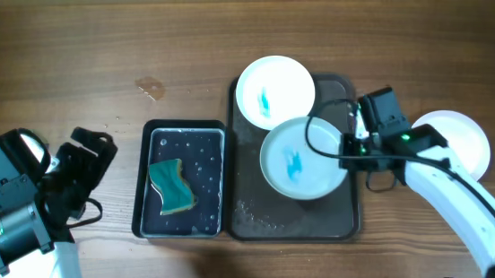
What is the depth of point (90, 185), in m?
0.60
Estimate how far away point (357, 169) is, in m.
0.74
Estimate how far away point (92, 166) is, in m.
0.59
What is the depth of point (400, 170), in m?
0.58
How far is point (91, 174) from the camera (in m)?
0.59
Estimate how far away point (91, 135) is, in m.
0.59
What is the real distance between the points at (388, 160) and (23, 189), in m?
0.47
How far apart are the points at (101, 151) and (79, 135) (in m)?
0.04
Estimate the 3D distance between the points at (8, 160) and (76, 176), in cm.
11.2
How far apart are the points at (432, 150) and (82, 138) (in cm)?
50.0
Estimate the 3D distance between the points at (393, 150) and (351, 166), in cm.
16.4
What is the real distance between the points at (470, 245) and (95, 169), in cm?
50.9
